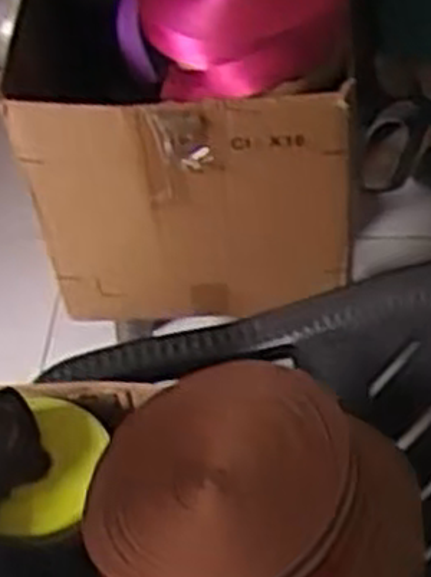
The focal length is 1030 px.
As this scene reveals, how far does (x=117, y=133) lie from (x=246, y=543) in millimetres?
416

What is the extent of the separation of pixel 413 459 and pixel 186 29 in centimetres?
49.3

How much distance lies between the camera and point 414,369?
1.089 m

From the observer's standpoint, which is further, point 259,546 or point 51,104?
point 51,104

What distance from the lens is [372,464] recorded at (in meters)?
1.035

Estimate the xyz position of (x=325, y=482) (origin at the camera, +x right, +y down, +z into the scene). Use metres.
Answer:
(0.096, 0.171, 0.897)

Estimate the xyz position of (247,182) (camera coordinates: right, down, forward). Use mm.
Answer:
(35, -110, 1083)

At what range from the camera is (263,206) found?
1111 millimetres

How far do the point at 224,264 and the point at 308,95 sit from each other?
25.7 centimetres

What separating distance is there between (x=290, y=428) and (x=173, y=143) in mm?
303

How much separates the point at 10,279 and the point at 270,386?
931 mm

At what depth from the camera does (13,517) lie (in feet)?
3.278

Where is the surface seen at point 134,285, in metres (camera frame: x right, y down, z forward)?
(-0.091, -0.002, 1.199)

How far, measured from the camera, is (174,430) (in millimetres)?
1011

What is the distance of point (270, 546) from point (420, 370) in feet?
0.979

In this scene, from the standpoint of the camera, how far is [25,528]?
999mm

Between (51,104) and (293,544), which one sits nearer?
(293,544)

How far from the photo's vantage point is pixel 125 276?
46.86 inches

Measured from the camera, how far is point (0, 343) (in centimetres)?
175.1

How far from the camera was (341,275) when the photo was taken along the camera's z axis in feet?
3.931
